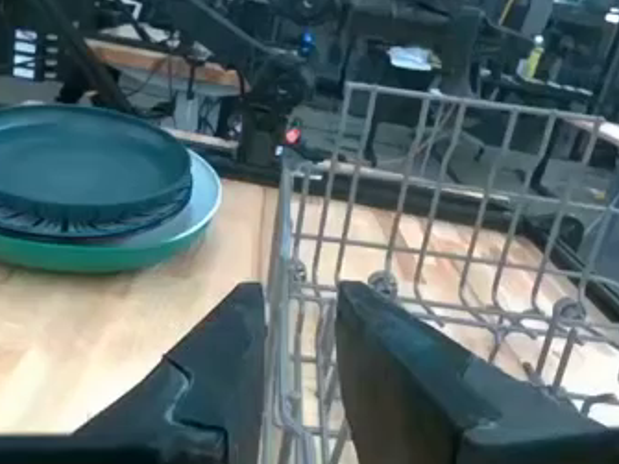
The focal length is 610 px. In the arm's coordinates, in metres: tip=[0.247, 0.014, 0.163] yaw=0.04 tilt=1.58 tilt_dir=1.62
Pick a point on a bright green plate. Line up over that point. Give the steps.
Bright green plate: pixel (89, 259)
Going straight down, the gripper lands: below the picture
Gap right in the picture ≈ -0.106 m
Gap up in the picture ≈ 0.305 m
Picture right, in the arm's axes = (cos(yaw), sin(yaw)) = (cos(0.04), sin(0.04)) = (0.999, 0.040)
Picture up, in the arm's axes = (-sin(yaw), cos(yaw)) = (-0.040, 0.999)
Move = gap right × picture right + gap up × picture up = -0.106 × (0.999, 0.040) + 0.305 × (-0.040, 0.999) = (-0.118, 0.300) m
New position = tip + move = (0.247, 0.014) + (-0.118, 0.300) = (0.129, 0.314) m
Length of the move = √((-0.118)² + 0.300²) = 0.322 m
Lined up to begin with (within 0.02 m)? 0.322 ≥ 0.02, so no
